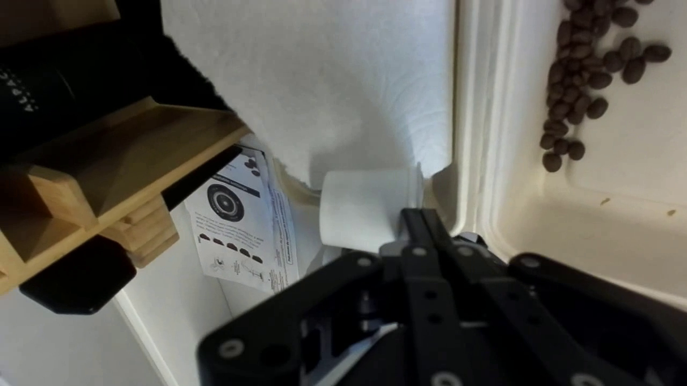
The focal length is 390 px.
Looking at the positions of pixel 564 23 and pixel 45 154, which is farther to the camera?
pixel 45 154

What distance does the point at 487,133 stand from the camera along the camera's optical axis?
0.202m

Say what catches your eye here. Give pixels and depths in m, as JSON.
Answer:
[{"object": "white paper sheet", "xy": [333, 80], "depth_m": 0.178}, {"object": "wooden organizer", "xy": [161, 144], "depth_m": 0.270}, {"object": "K-cup", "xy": [359, 207], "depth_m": 0.179}, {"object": "printed label", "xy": [231, 214], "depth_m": 0.388}]

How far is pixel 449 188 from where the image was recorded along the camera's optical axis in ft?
0.792

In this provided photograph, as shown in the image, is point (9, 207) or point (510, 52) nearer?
point (510, 52)

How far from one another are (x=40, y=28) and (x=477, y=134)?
269 mm

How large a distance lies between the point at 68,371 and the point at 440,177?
37.0 cm

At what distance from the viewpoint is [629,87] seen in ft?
0.644

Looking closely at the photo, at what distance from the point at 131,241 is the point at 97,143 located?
94mm

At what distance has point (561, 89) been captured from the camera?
204mm

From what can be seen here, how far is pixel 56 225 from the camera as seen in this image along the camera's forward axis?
0.200 m

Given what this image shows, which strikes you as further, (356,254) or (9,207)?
(9,207)

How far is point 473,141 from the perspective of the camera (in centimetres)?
20.6

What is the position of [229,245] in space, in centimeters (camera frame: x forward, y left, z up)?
(42.0, 12.5, -5.5)

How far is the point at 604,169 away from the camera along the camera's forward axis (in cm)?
22.1

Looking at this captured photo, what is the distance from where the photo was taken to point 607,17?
18.2 centimetres

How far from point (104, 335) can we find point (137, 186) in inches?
9.31

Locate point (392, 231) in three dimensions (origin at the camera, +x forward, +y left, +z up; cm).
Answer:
(17.5, -2.0, -1.7)
